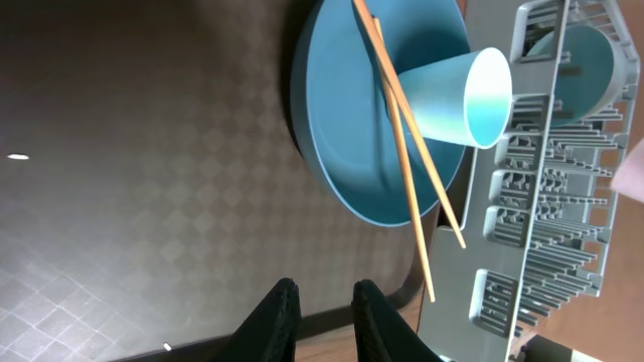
how far and which way, in camera directions (left/right, up/down, forward/back), is the blue plate seen at [340, 120] from the light blue cup seen at [457, 88]?
(A) right by 8.1 cm, down by 1.6 cm, forward by 3.7 cm
(B) left by 8.1 cm, down by 1.6 cm, forward by 3.7 cm
(B)
Do you think the light blue cup is narrow enough for the gripper fingers if they open to 3.6 cm?
(A) Yes
(B) No
(B)
